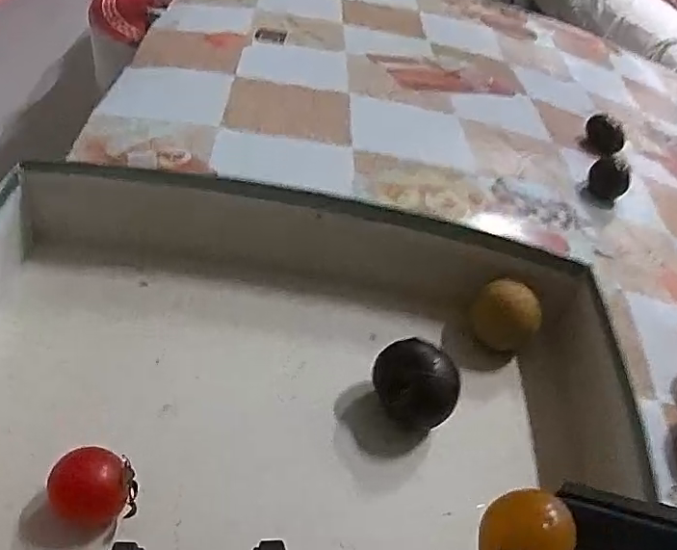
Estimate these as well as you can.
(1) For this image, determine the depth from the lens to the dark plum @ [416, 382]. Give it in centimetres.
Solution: roughly 16.5 centimetres
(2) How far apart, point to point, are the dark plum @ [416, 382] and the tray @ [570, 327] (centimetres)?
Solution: roughly 8.0 centimetres
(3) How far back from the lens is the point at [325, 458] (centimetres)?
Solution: roughly 16.3 centimetres
